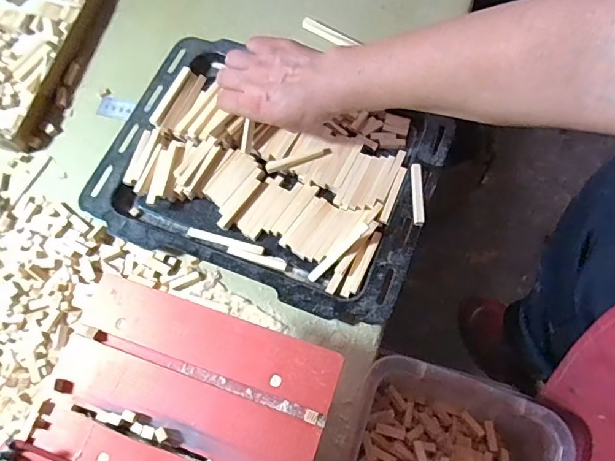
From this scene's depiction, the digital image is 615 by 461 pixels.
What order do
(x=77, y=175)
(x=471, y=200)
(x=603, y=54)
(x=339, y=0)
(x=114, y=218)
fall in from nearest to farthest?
(x=603, y=54)
(x=114, y=218)
(x=77, y=175)
(x=339, y=0)
(x=471, y=200)

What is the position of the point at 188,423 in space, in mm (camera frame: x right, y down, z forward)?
(-82, 133, 311)

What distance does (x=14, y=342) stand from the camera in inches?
17.97

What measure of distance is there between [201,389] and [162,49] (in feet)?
1.502

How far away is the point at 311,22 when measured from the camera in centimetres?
57.7

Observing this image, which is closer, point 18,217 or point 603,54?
point 603,54

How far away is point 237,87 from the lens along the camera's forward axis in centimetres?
45.9

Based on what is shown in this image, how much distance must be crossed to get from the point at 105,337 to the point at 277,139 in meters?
0.271

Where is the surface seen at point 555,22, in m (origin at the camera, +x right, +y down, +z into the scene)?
(0.140, -0.117, 0.257)

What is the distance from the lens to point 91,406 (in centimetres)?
31.8

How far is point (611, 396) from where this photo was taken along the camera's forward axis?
14.35 inches

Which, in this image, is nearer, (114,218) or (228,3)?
(114,218)

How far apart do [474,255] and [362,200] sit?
2.478 ft

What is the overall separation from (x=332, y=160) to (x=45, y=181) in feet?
1.098

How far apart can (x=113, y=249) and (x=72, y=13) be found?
13.73 inches

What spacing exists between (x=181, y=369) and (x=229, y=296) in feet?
0.471

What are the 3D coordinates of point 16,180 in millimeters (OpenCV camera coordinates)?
(-340, -58, 531)

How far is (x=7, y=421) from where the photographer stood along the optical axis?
42.3 cm

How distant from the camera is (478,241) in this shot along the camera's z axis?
1151mm

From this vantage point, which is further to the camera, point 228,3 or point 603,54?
point 228,3

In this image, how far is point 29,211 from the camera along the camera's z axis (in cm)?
51.0

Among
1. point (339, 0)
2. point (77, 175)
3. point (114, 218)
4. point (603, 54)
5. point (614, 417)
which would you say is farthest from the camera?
point (339, 0)

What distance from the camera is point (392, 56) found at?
352 millimetres
